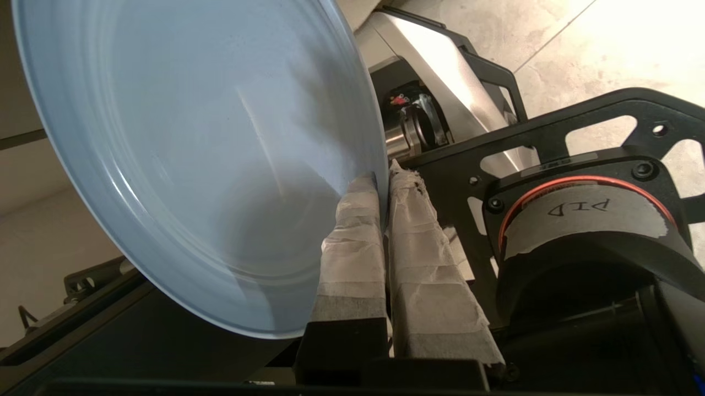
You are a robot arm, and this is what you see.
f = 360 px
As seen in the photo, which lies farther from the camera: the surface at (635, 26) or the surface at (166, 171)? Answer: the surface at (635, 26)
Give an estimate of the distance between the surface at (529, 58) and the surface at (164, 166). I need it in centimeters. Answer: 77.8 centimetres
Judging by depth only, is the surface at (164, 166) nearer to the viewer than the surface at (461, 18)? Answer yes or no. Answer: yes
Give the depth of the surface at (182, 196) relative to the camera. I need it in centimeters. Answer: 21.4 centimetres
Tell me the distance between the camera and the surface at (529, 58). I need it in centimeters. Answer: 74.7 centimetres
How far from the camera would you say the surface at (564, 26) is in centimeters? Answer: 69.5 centimetres
